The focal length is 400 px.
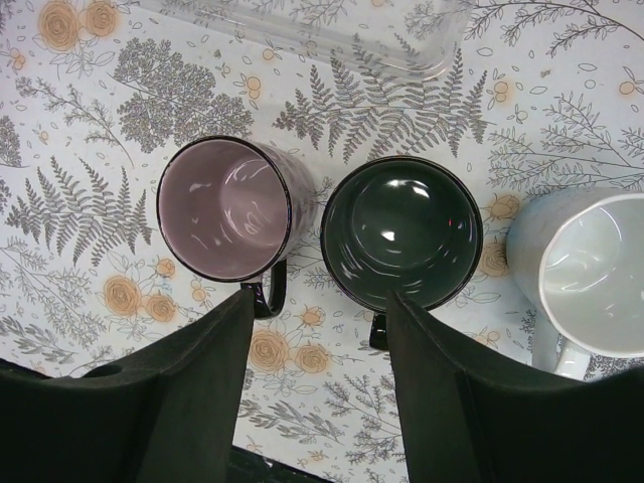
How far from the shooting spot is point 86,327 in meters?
0.385

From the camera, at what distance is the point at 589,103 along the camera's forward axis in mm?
265

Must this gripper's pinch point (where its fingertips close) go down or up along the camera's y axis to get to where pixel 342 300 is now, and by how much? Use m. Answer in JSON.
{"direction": "down", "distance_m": 0.026}

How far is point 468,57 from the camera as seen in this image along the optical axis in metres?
0.274

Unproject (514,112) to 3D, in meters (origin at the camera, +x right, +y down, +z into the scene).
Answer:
(0.135, -0.094, 0.275)

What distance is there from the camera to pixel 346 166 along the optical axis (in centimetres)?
30.5

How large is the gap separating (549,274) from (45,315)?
0.460 m

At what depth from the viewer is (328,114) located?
30.0 centimetres

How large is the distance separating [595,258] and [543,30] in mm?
162

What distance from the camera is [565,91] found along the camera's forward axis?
0.266 meters

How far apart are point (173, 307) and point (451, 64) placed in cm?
30.4

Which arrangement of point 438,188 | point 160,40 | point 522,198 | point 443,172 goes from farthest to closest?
point 160,40
point 522,198
point 438,188
point 443,172

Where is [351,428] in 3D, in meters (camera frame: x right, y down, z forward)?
(0.026, 0.162, 0.349)

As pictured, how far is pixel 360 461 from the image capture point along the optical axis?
0.354m

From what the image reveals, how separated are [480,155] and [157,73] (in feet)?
0.861

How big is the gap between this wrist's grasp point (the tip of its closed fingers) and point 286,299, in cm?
19.2

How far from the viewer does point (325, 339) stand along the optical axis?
1.107ft

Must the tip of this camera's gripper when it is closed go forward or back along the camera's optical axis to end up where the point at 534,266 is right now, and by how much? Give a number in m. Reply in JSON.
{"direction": "forward", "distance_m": 0.069}

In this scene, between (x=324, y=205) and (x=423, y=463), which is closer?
(x=423, y=463)

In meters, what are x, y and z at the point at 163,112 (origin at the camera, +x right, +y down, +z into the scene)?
(-0.132, -0.111, 0.326)

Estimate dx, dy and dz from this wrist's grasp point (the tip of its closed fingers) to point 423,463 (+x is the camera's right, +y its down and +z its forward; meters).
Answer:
(0.025, 0.032, -0.056)

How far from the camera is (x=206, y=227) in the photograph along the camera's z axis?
0.938ft

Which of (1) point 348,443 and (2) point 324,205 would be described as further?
(1) point 348,443

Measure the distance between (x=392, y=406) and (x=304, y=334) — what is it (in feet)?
0.320

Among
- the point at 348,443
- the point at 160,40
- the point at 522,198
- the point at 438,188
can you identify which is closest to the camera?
the point at 438,188
